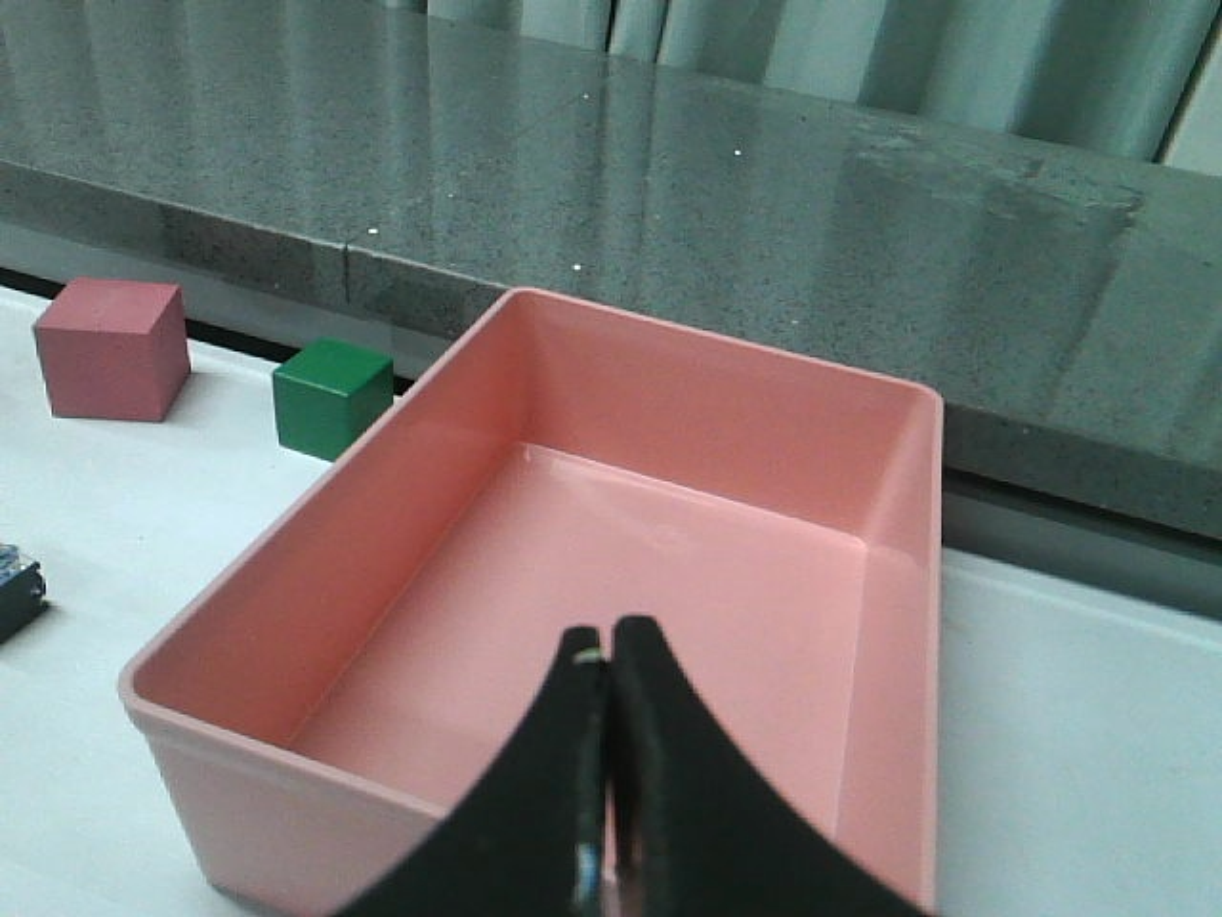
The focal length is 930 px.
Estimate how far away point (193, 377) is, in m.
0.602
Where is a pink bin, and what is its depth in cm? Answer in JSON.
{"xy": [869, 411], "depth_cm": 49.1}
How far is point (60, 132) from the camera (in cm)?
65.6
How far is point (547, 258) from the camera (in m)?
0.581
